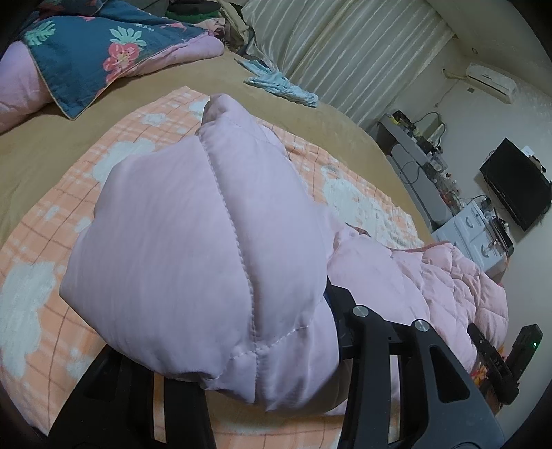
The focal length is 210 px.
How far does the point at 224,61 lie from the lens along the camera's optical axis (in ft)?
3.16

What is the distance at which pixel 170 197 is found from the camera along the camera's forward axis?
5.7 cm

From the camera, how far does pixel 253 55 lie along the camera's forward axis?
6.121 feet

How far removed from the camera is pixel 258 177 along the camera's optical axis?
6.7 cm

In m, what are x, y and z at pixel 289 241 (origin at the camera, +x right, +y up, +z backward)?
(0.004, -0.007, -0.066)

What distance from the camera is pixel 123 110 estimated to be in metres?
0.34

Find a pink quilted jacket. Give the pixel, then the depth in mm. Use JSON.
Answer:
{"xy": [206, 259], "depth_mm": 54}

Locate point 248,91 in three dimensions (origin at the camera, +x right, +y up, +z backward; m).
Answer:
(-0.112, 0.536, -0.761)

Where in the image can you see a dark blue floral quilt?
[86, 51]

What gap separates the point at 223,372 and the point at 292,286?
0.04 m

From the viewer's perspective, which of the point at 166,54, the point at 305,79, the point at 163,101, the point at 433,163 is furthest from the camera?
the point at 305,79

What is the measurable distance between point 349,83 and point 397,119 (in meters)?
0.85

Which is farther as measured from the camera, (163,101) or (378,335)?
(163,101)

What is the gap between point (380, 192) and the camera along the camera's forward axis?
682 millimetres

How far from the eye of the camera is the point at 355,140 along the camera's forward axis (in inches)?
43.94

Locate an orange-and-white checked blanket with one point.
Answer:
(41, 276)

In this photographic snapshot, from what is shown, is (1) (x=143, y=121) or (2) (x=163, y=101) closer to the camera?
(1) (x=143, y=121)

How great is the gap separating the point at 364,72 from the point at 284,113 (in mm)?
2154

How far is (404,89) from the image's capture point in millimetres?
2058
